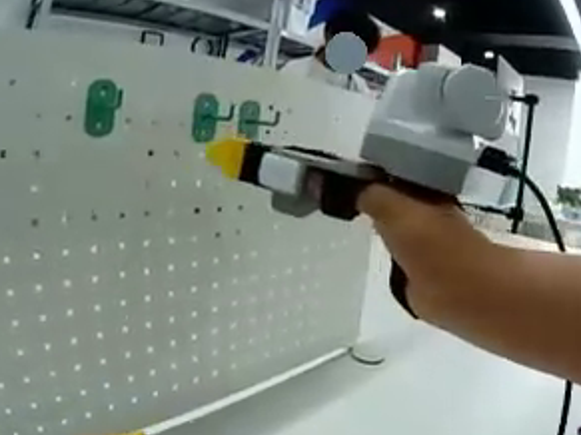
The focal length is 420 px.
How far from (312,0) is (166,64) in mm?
2992

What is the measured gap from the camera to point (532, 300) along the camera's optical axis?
176mm

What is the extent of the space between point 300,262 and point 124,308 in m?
0.225

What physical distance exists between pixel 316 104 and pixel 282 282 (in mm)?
209

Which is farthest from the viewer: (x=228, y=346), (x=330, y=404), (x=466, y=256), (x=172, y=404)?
(x=330, y=404)

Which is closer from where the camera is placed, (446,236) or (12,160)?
(446,236)

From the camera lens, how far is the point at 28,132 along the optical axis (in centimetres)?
26.5

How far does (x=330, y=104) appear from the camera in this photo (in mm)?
487

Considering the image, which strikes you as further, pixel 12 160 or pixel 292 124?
pixel 292 124

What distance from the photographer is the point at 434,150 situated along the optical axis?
0.218 metres

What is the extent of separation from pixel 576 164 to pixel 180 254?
5.644 m

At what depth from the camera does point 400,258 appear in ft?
0.751

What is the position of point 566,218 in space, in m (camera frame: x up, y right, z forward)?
(0.015, 2.228, 2.913)

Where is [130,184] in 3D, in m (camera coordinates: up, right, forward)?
(0.028, -0.135, 0.337)

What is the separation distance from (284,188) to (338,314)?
1.187 ft

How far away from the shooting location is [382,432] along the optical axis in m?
0.421

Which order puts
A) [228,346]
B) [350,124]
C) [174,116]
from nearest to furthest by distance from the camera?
1. [174,116]
2. [228,346]
3. [350,124]

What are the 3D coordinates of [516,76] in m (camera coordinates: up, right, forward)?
(0.807, 1.219, 2.010)

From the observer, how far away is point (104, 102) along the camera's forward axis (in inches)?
11.97

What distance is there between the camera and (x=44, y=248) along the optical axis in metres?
0.291

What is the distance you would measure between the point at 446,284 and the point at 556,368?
0.075m

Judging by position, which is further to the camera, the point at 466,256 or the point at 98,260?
the point at 98,260

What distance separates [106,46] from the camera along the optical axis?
29.2cm
